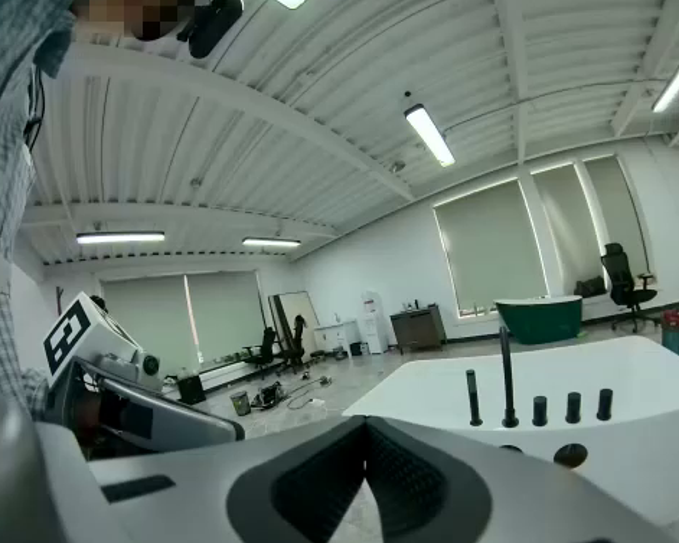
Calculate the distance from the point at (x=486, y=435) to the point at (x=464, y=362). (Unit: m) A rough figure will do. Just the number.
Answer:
0.72
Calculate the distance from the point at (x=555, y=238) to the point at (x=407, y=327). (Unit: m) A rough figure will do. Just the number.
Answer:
3.02
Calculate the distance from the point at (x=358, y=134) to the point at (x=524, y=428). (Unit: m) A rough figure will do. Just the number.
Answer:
2.89
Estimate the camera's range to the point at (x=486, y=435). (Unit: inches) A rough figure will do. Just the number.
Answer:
19
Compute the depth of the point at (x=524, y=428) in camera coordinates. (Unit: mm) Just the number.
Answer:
412
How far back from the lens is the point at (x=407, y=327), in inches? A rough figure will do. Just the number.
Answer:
145
